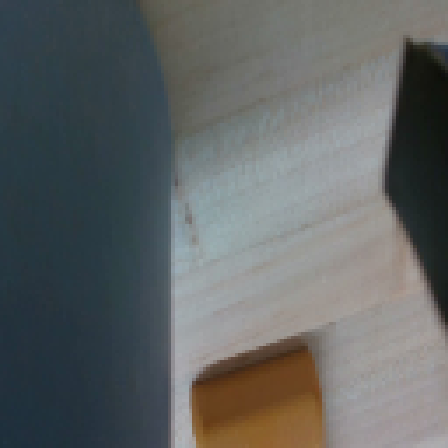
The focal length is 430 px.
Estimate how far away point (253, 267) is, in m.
0.138
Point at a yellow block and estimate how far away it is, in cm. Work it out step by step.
Position in the image: (260, 400)
Opposite edges: (194, 397), (320, 397)
Size in the image = 320 - 194 = 126 px
Actual size: about 4.4 cm
Distance = focal length * actual size / size in the image = 430 * 4.4 / 126 = 15.0 cm
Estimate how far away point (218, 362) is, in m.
0.154
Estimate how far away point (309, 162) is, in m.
0.124
